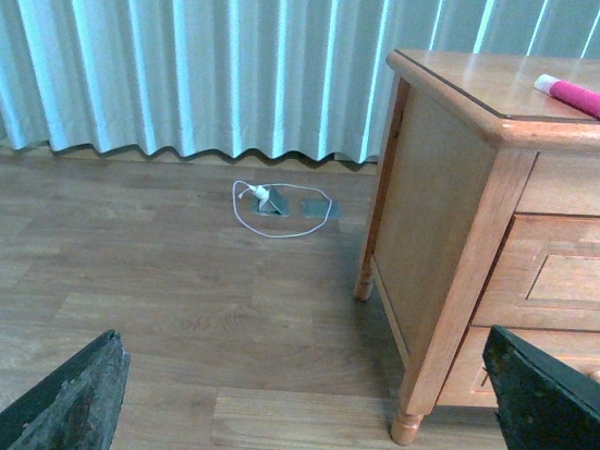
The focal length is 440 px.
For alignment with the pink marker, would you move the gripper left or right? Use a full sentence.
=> The pink marker lies to the gripper's right.
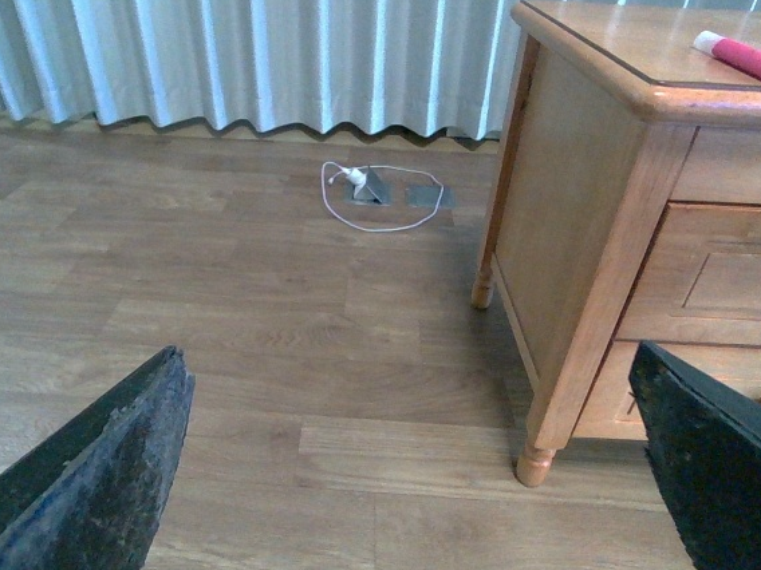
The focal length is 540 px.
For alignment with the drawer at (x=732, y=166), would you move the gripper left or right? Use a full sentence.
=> The drawer at (x=732, y=166) lies to the gripper's right.
